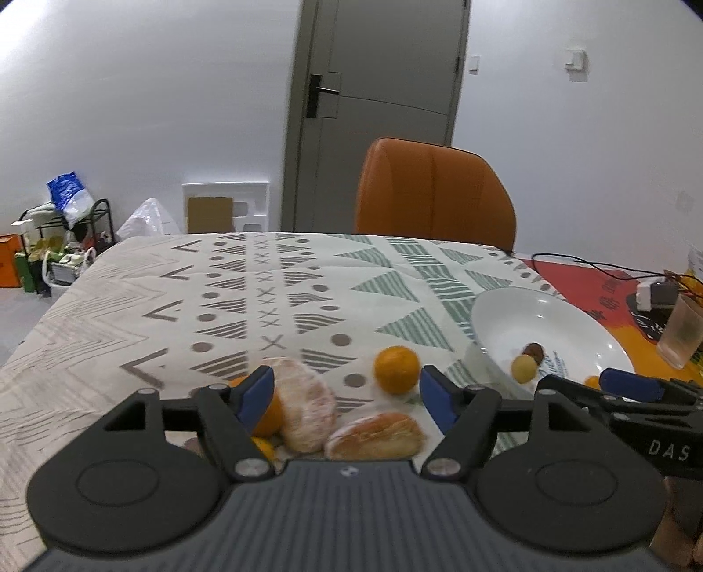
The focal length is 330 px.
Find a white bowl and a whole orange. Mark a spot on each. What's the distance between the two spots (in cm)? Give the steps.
White bowl: at (571, 320), depth: about 33.7 cm
Whole orange: at (396, 368), depth: about 24.7 cm
Difference in the image plane: about 24.0 cm
Depth difference = 33.7 - 24.7 = 9.0 cm
Total distance = sqrt(difference in the image plane^2 + depth difference^2) = sqrt(24.0^2 + 9.0^2) = 25.6 cm
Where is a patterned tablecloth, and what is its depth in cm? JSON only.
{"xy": [131, 308], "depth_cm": 30.0}
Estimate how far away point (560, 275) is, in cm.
54.7
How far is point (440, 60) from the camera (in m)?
1.384
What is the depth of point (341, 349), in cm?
29.4
